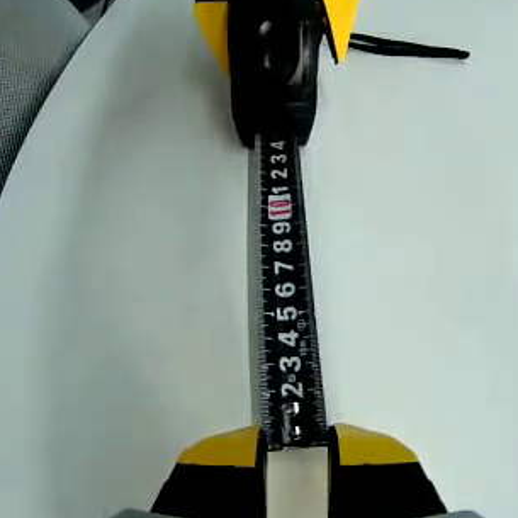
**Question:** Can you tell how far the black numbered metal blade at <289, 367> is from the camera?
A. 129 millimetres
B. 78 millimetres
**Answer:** A

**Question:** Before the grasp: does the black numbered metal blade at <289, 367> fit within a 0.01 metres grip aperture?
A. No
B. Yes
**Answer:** A

